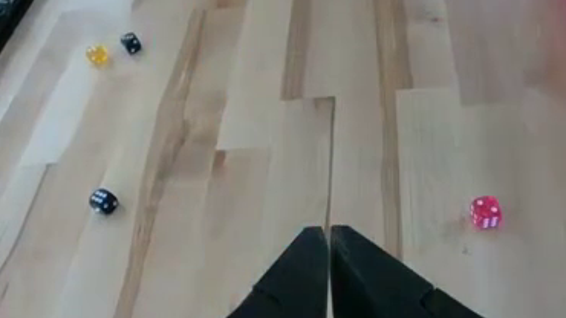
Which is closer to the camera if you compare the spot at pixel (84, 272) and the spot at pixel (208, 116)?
The spot at pixel (84, 272) is the nearer one.
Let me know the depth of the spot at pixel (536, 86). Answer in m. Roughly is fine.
Looks like 0.34 m.
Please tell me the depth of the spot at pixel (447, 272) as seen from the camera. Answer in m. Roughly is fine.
Approximately 0.27 m.
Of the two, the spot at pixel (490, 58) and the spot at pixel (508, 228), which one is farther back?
The spot at pixel (490, 58) is deeper.
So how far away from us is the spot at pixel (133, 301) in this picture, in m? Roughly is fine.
0.31 m.
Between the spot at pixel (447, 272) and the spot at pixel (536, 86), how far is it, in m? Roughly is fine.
That's roughly 0.15 m.
